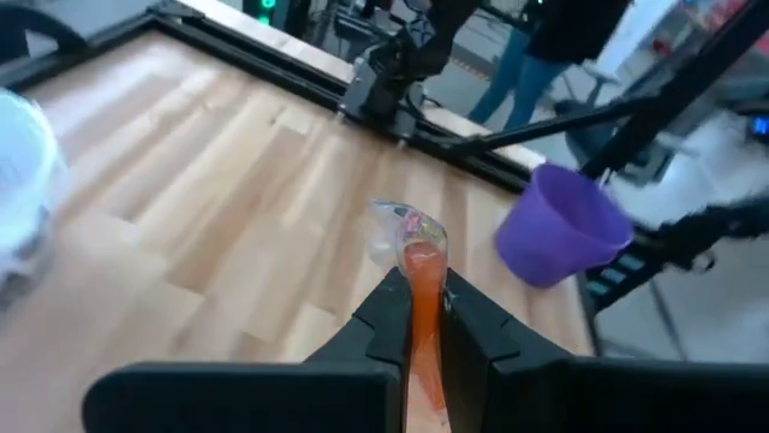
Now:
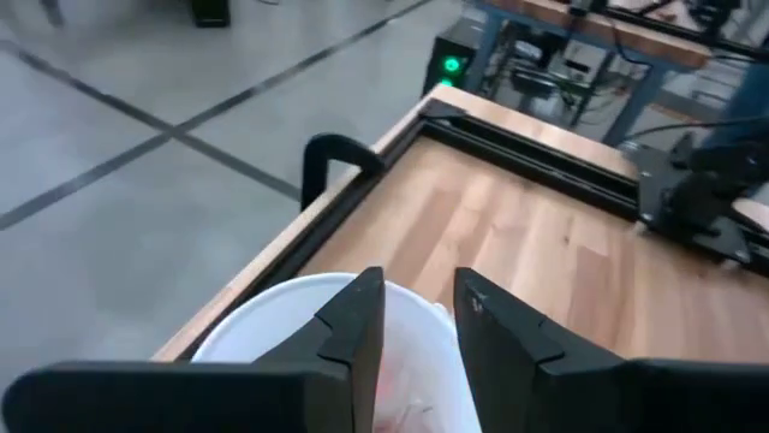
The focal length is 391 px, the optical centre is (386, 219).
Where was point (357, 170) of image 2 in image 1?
[55, 45]
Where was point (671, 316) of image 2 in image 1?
[341, 174]
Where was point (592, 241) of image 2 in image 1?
[297, 123]
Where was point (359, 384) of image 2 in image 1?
on the gripper
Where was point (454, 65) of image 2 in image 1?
[271, 3]
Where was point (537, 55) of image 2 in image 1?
[362, 5]
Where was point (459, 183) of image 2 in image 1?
[181, 71]
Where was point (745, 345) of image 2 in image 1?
[389, 192]
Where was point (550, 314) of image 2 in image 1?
[235, 168]
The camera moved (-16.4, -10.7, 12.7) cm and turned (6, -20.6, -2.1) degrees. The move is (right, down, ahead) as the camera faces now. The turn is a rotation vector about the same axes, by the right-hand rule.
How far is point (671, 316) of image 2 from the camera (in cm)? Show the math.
Same point in image 1: (341, 174)
Lens distortion: small
Without the rotation = (341, 174) rotated by (-6, 20.6, 2.1) degrees = (485, 216)
Parallax in x = 485 - 671 = -186 px
Pixels from centre = 485 - 386 = 99 px
Depth = (focal length * move right - pixels from centre * move ahead) / parallax = (391 * (-16.4) - 99 * 12.7) / (-186) = (-6412.4 - 1257.3) / (-186) = -7669.7 / (-186) = 41.2 cm
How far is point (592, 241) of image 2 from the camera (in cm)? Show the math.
Same point in image 1: (297, 123)
Lens distortion: small
Without the rotation = (297, 123) rotated by (-6, 20.6, 2.1) degrees = (443, 166)
Parallax in x = 443 - 592 = -149 px
Pixels from centre = 443 - 386 = 57 px
Depth = (focal length * move right - pixels from centre * move ahead) / parallax = (391 * (-16.4) - 57 * 12.7) / (-149) = (-6412.4 - 723.9) / (-149) = -7136.3 / (-149) = 47.9 cm
